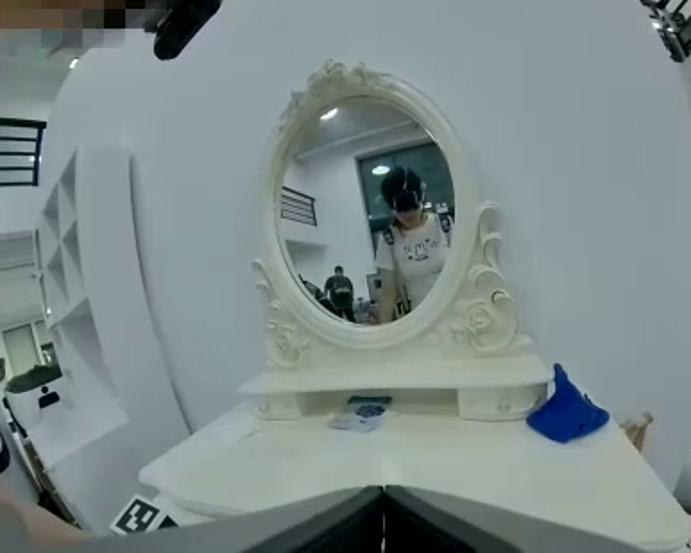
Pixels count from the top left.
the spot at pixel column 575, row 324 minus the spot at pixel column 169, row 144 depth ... -531 mm.
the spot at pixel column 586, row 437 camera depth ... 285 mm.
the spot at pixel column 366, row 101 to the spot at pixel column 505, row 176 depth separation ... 112 mm.
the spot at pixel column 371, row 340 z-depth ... 635 mm.
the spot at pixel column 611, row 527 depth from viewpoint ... 127 mm.
